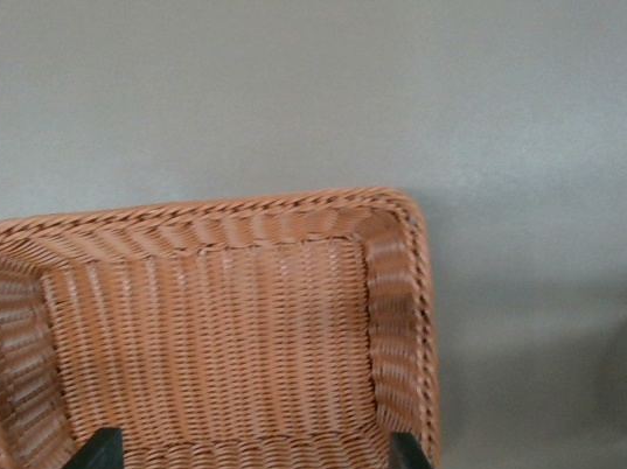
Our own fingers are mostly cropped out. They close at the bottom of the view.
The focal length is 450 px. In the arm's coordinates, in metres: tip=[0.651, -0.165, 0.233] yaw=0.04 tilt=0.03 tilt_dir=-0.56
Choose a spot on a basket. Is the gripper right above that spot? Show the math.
Basket: at (251, 335)
Where the gripper would land: (266, 329)
Offset right in the image: about -0.013 m
Offset up in the image: about -0.005 m
Image right, in the arm's axes = (cos(yaw), sin(yaw)) = (cos(0.04), sin(0.04)) = (0.999, 0.040)
Image up, in the arm's axes = (-sin(yaw), cos(yaw)) = (-0.040, 0.999)
Move = offset right * image right + offset up * image up = -0.013 * (0.999, 0.040) + (-0.005) * (-0.040, 0.999) = (-0.013, -0.006) m
New position = tip + move = (0.651, -0.165) + (-0.013, -0.006) = (0.638, -0.171) m
Distance to move = sqrt((-0.013)^2 + (-0.006)^2) = 0.014 m
Lined up (within 0.02 m)? 0.014 < 0.02, so yes
